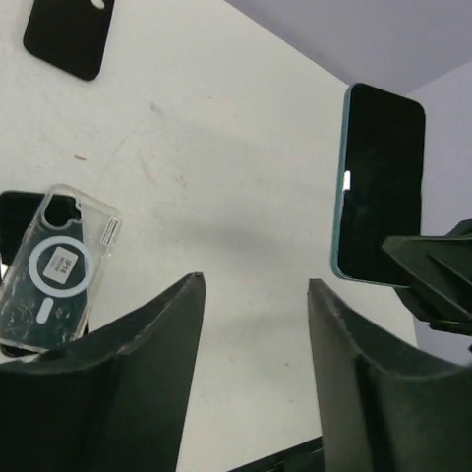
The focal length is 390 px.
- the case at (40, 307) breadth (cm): 8
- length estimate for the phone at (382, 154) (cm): 14
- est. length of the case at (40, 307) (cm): 16
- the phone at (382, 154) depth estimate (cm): 29
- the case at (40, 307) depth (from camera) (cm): 34
